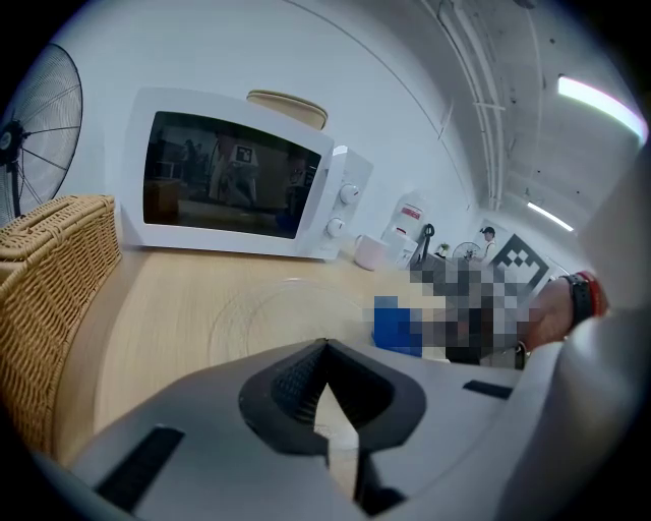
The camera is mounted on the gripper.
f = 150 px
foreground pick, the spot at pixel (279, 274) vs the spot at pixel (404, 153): The spot at pixel (279, 274)
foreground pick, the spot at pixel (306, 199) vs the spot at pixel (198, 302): The spot at pixel (198, 302)
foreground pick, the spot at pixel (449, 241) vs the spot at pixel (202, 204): The spot at pixel (202, 204)
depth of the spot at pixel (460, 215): 254.5 centimeters
